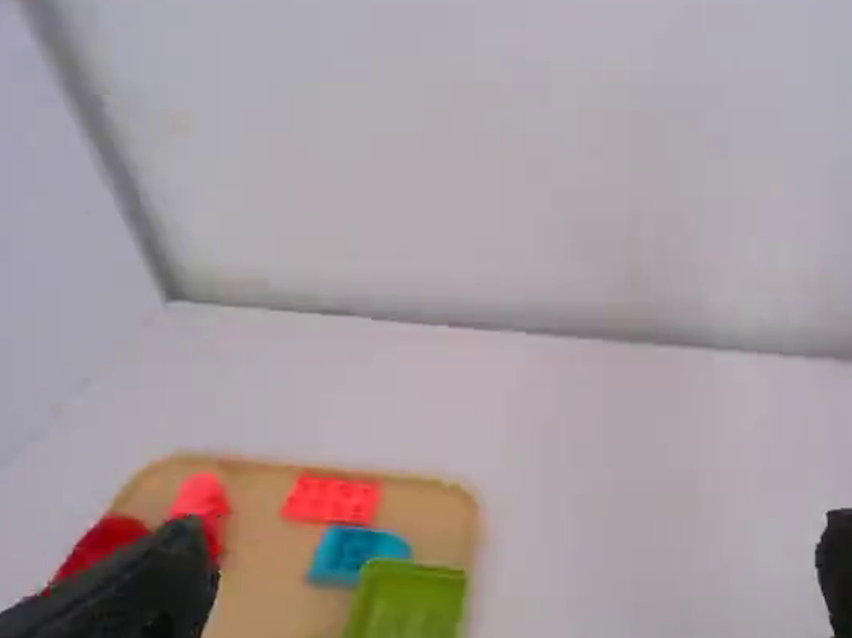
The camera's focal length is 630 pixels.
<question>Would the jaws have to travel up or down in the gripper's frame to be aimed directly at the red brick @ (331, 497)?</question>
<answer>down</answer>
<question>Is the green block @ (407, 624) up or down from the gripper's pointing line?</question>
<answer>down</answer>
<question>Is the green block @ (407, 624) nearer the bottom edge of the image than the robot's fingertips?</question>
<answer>yes</answer>
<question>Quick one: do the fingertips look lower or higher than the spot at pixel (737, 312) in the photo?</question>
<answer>lower</answer>
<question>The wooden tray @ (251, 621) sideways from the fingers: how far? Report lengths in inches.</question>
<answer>left by 6.5</answer>
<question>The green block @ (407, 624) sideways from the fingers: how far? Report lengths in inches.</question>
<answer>left by 2.4</answer>
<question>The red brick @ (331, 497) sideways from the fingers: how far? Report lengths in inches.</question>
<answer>left by 5.2</answer>
